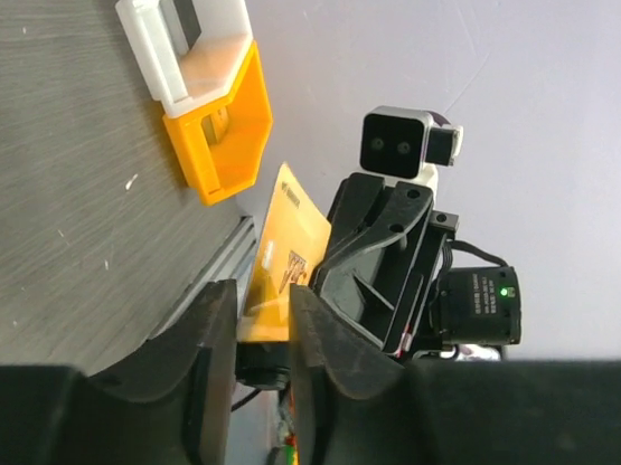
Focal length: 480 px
Question: Please report how much more distance separates the camera from the surface at (161, 193) than from the surface at (443, 338).
Answer: 16.7 centimetres

Question: I'd like the distance from the camera to the surface at (171, 16).
Answer: 52.3 centimetres

Question: From the camera's point of view, is the surface at (534, 306) more than 100 centimetres away? Answer yes or no.
Answer: No

Question: how far away is the surface at (510, 329) from the camera in this shot
Answer: 33.3 centimetres

Question: I need the actual distance from the surface at (11, 200) to the surface at (161, 193), not the on-screen one.
Answer: 21.2 centimetres

Question: Determine whether the surface at (11, 200) is located at a distance greater than 60 centimetres from the camera. Answer yes or no.
Answer: No

Question: If I'm looking through this camera, how far away is the surface at (10, 309)?
Answer: 30.4 centimetres

